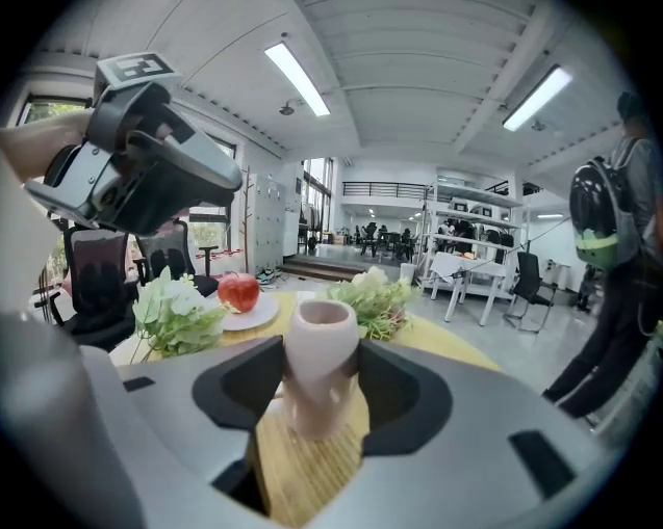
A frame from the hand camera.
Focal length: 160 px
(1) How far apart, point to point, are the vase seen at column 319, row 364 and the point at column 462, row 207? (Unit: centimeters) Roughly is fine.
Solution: approx. 317 centimeters
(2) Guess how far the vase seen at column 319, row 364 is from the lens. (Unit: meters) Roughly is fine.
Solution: approx. 0.08 meters
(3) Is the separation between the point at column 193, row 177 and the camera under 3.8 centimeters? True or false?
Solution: false
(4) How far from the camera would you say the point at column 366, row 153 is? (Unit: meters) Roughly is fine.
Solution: approx. 2.83 meters
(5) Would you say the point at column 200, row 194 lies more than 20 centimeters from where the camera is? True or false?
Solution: false
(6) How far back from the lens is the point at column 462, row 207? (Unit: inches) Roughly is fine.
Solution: approx. 84 inches
